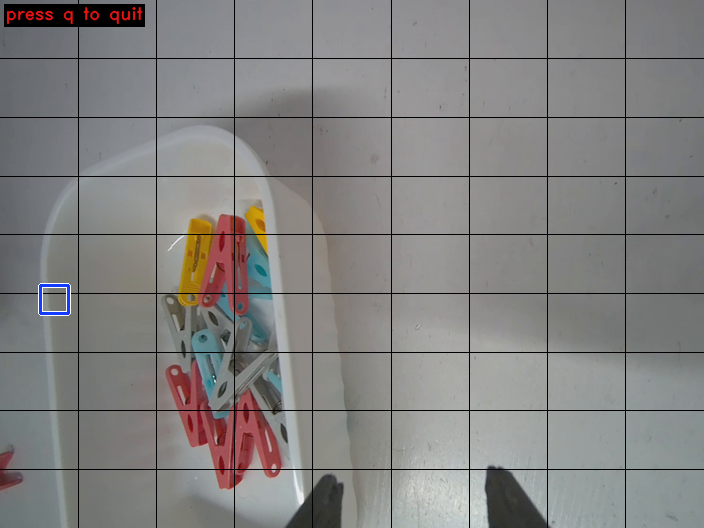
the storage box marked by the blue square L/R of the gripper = left
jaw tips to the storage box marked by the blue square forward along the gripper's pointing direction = 102 mm
